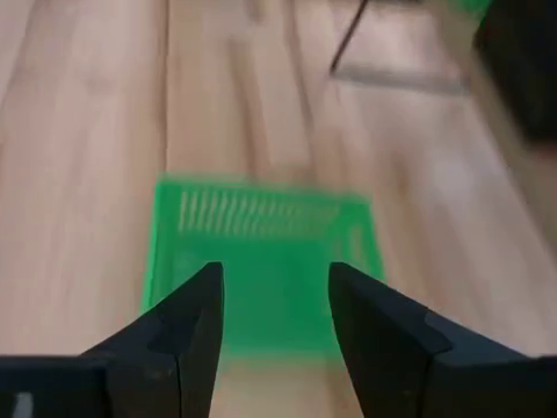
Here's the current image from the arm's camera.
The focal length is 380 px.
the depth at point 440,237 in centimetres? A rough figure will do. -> 36 centimetres.
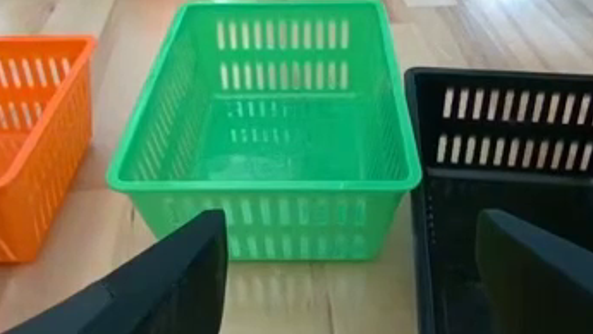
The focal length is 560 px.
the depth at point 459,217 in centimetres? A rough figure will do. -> 26 centimetres.
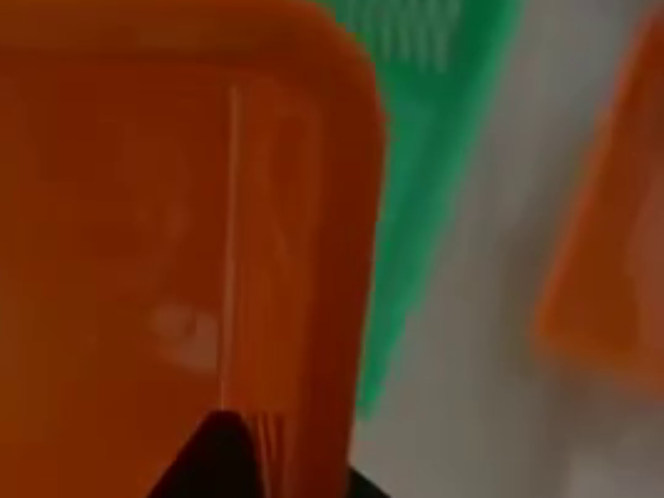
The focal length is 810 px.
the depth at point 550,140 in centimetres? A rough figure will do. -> 33 centimetres.
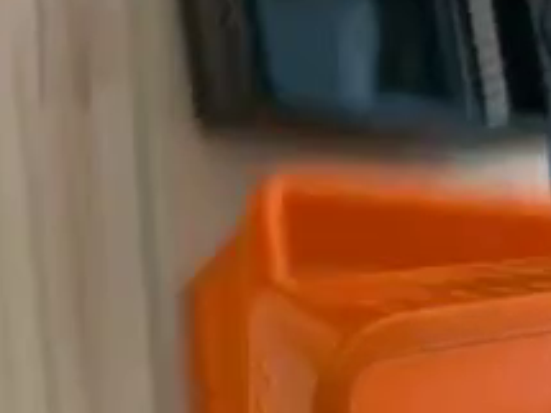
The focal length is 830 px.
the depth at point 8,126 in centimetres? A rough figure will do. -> 39 centimetres.
